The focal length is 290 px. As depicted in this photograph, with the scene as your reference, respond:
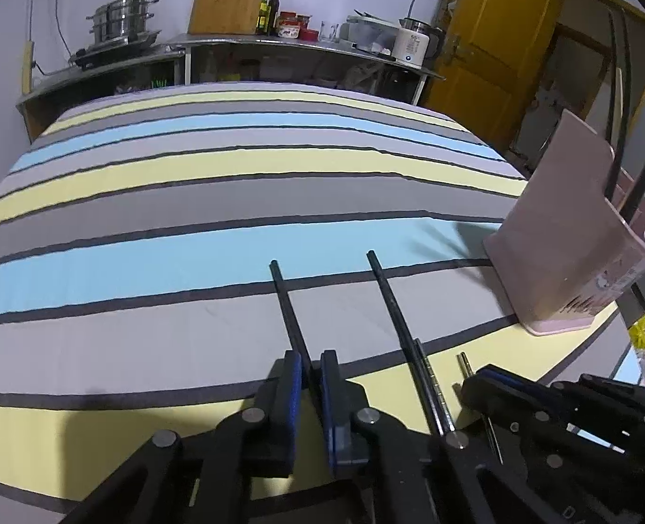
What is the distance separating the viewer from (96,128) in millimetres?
245

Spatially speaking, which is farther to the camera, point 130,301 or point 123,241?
point 123,241

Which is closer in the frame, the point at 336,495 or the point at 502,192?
the point at 336,495

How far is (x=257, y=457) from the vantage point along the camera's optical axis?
0.06m

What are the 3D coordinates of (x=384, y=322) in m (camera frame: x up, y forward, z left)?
(-0.032, 0.148, -0.033)

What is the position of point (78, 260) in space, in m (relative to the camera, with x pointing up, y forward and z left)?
(0.004, 0.130, 0.150)

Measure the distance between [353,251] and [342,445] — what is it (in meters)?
0.12

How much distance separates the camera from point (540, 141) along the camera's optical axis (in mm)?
2625

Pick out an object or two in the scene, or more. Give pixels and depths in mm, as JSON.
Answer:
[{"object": "black chopstick", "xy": [288, 304], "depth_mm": 144}, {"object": "striped counter", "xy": [222, 220], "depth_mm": 174}]

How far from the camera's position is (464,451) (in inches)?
2.24

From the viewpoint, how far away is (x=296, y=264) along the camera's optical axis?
6.39 inches

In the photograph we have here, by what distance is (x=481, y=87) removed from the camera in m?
1.23

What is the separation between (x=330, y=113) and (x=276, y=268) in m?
0.28

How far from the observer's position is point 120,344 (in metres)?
0.11

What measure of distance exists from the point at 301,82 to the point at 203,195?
4.604ft

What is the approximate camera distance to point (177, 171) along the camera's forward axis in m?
0.20

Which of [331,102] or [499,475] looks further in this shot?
[331,102]

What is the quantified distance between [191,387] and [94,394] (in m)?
0.05
